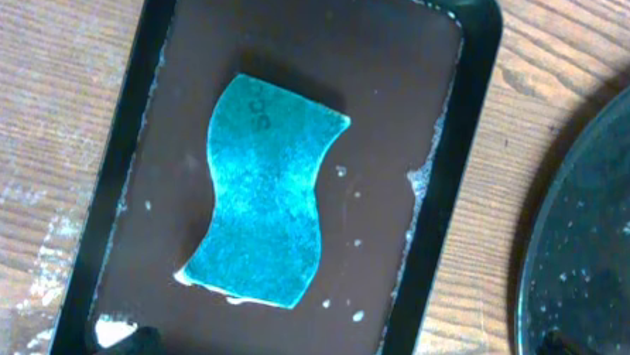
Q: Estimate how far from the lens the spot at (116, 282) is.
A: 26.5 cm
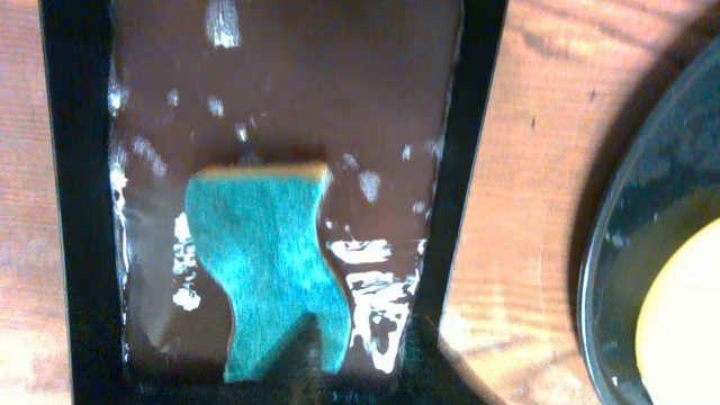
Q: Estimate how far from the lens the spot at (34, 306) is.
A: 21.7 cm
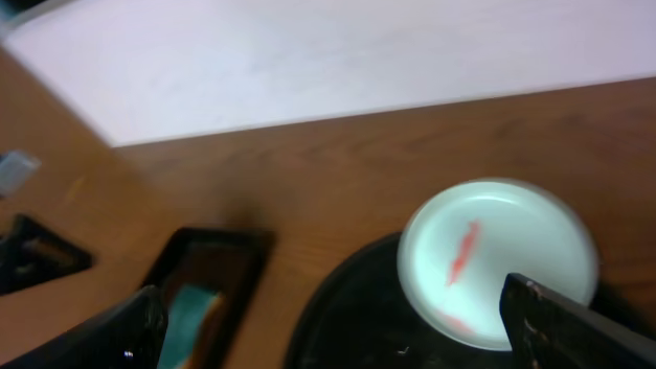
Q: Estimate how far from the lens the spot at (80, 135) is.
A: 94.4 cm
